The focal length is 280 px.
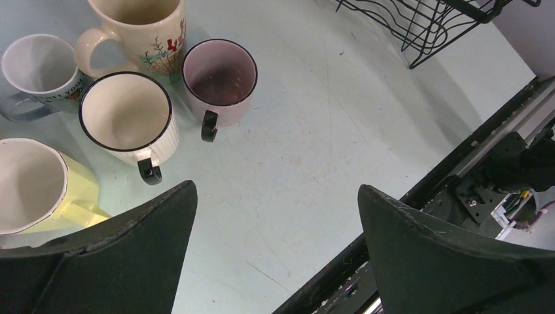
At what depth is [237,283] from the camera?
361mm

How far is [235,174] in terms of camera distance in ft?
1.289

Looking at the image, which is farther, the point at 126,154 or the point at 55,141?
the point at 55,141

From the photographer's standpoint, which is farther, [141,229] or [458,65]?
[458,65]

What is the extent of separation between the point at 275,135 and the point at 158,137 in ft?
0.587

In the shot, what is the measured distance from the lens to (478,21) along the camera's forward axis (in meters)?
0.370

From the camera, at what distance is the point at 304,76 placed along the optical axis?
0.456 m

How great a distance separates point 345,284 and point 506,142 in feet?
1.294

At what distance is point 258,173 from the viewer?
0.401m

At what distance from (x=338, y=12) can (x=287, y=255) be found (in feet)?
1.384

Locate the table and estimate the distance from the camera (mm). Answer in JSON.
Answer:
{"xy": [314, 150], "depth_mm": 429}

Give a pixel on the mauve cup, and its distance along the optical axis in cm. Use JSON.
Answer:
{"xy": [219, 75], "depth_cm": 40.4}

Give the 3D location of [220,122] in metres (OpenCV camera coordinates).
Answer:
(-0.076, -0.047, 0.362)

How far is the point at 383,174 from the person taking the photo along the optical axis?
1.464ft

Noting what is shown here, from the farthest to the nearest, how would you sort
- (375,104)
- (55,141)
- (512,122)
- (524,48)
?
(524,48) > (512,122) > (375,104) > (55,141)

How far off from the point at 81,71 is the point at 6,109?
0.286 ft

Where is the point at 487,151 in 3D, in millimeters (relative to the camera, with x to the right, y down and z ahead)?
(373, -12, 499)

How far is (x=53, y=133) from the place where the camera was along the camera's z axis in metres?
0.353

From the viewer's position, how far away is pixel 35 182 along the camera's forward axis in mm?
314
